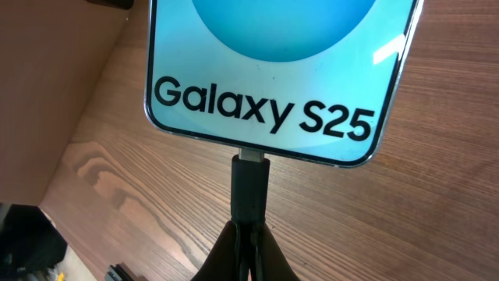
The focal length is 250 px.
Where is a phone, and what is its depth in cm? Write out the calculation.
Location: (274, 71)
Endpoints: (146, 83), (398, 83)
Size in pixels = 398 - 146 = 252 px
Actual size ≈ 6.9 cm
Distance = focal length × actual size / size in pixels = 250 × 6.9 / 252 = 6.8 cm
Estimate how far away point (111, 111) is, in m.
0.67
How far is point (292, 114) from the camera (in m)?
0.07
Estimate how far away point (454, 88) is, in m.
0.31
